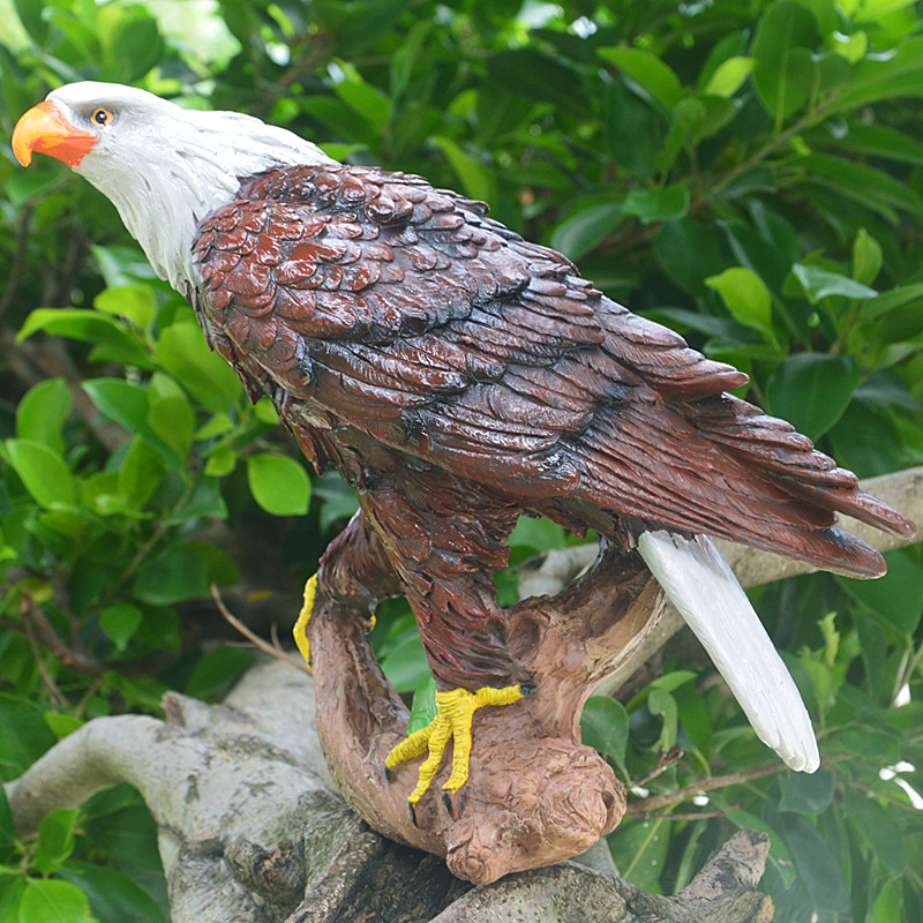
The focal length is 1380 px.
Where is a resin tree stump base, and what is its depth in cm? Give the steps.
Position in the image: (511, 741)
Edge pixels: (317, 696), (608, 765)
Size in pixels = √((608 - 317)² + (765 - 696)²) = 299 px
Real size ≈ 12.4 cm
Distance = focal length · real size / size in pixels = 1380 · 12.4 / 299 = 57.2 cm
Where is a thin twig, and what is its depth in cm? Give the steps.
Position in the image: (704, 787)
Edge pixels: (629, 809), (783, 764)
Size in pixels = √((783 - 629)² + (809 - 764)²) = 160 px
Real size ≈ 7.7 cm
Distance = focal length · real size / size in pixels = 1380 · 7.7 / 160 = 66.4 cm
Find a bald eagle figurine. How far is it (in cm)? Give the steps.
Position in the image: (463, 394)
Edge pixels: (54, 96), (816, 747)
Size in pixels = √((816 - 54)² + (747 - 96)²) = 1002 px
Real size ≈ 37.7 cm
Distance = focal length · real size / size in pixels = 1380 · 37.7 / 1002 = 51.9 cm
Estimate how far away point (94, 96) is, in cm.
54.0
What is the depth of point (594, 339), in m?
0.52
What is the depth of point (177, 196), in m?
0.54
